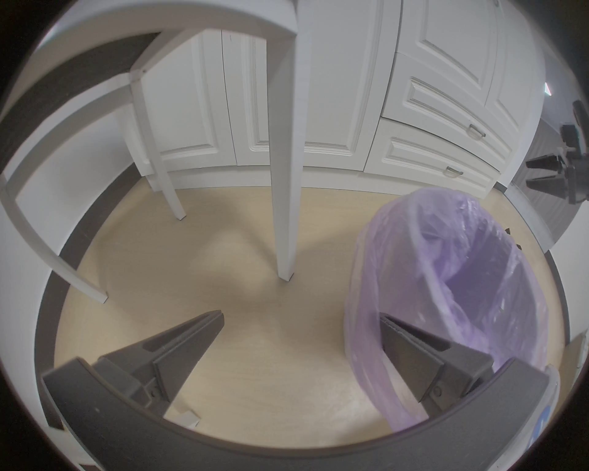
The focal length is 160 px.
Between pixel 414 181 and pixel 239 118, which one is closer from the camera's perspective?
pixel 239 118

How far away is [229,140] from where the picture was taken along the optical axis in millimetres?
389

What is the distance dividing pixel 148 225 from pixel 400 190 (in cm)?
89.8

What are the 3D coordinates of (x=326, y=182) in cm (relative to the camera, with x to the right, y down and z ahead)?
(11.0, -18.3, 52.0)

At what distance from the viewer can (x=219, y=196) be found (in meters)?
0.489

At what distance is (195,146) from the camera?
390 millimetres

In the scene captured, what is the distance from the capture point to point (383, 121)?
34.3cm

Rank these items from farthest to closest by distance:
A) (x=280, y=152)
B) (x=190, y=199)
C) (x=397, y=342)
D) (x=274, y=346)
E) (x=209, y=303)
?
(x=190, y=199), (x=209, y=303), (x=274, y=346), (x=280, y=152), (x=397, y=342)

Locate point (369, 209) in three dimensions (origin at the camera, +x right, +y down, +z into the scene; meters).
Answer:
(0.243, -0.086, 0.482)

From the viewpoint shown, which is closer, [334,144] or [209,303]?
[209,303]

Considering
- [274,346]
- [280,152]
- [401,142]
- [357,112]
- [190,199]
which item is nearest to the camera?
[280,152]

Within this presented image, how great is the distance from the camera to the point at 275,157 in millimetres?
133

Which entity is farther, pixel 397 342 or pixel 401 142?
pixel 401 142

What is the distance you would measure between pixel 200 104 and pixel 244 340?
55.0 cm

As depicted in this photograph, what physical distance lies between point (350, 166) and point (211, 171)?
1.486 feet

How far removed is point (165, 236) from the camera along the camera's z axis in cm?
37.6

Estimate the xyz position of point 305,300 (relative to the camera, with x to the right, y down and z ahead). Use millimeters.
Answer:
(23, 126, 297)

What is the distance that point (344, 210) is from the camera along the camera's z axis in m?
0.471

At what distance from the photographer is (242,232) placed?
15.70 inches

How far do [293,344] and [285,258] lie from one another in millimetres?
154

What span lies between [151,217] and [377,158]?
0.764m

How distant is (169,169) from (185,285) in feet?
1.345

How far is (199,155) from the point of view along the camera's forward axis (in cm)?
41.1
